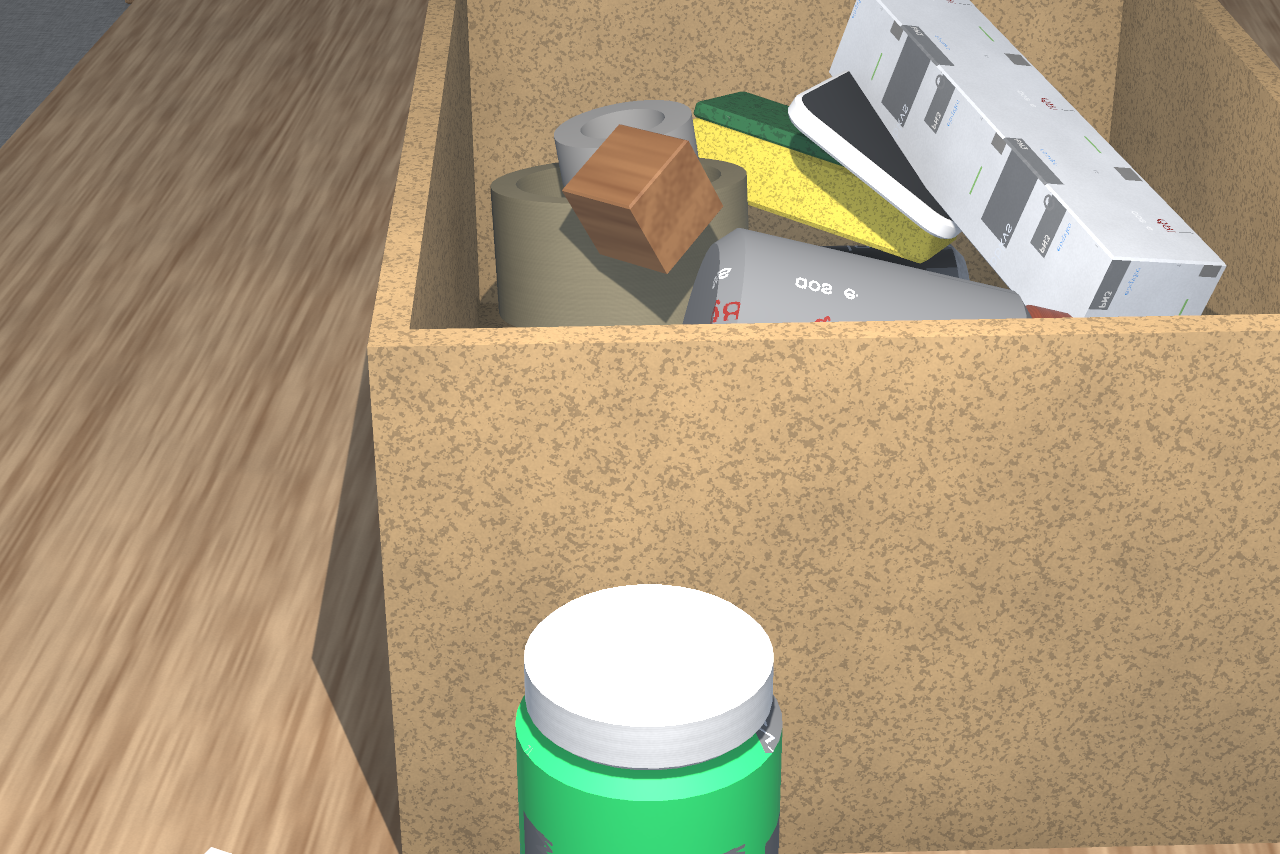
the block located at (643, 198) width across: 44 mm
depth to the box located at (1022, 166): 740 mm
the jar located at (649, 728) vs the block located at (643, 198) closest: the jar
